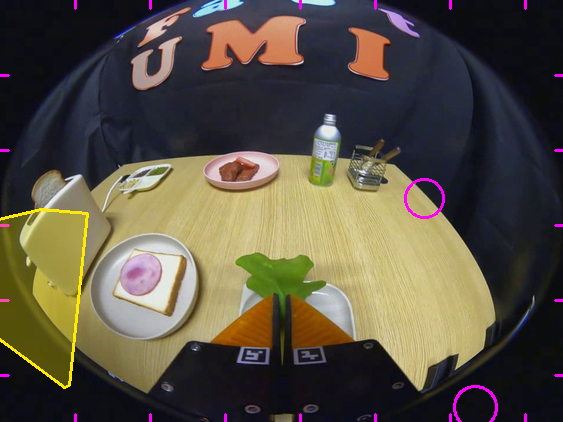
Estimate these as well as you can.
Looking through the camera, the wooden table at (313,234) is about 0.34 metres away.
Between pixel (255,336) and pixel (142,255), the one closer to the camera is pixel (255,336).
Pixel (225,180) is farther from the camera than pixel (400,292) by 0.22 metres.
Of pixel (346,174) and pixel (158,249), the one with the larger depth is pixel (346,174).
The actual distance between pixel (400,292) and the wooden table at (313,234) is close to 0.19 metres.
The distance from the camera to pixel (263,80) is 0.53 metres.
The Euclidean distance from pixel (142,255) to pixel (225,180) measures 0.28 metres.
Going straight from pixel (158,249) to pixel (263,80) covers 0.68 metres.
